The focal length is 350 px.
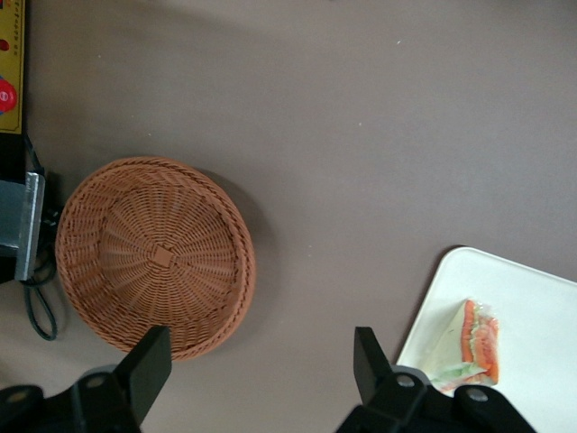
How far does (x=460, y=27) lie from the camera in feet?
1.444

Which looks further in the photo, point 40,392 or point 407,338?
point 407,338

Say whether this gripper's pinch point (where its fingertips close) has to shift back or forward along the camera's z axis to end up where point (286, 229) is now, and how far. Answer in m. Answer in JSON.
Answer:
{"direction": "forward", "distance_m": 0.345}

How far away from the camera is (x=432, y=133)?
465 mm

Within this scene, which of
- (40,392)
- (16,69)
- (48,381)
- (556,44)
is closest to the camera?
(40,392)

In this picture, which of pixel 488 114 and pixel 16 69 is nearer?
pixel 488 114

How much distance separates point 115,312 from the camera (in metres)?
0.534

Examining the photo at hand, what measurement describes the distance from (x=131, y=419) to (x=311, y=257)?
0.434 metres

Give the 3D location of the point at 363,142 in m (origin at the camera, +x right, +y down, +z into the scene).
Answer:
(0.099, -0.107, 0.476)

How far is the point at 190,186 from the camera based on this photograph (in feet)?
1.620

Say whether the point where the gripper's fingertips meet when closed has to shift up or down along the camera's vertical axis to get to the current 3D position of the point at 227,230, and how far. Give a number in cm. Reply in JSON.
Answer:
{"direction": "up", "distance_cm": 3.9}

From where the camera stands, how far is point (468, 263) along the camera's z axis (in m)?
0.485

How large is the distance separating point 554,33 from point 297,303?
48.3 centimetres

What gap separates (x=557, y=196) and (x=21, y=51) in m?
0.756

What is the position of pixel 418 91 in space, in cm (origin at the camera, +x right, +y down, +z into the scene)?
(16.8, -17.1, 45.8)

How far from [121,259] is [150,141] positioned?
0.184 m

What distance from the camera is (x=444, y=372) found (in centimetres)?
45.3

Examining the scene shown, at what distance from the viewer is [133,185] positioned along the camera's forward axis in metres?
0.503

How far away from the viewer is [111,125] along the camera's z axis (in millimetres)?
512

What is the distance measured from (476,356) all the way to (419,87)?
1.128ft

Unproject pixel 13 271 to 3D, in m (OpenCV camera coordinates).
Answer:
(-0.432, 0.079, 0.542)

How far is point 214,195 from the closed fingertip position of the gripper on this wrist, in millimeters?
313

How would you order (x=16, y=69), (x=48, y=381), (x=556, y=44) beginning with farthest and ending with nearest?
1. (x=48, y=381)
2. (x=16, y=69)
3. (x=556, y=44)

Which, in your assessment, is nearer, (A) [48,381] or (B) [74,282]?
(B) [74,282]

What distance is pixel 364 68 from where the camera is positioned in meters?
0.460

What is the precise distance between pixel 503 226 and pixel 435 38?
0.265 m

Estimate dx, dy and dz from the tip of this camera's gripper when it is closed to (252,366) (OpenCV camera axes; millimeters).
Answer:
(-48, 178, 389)
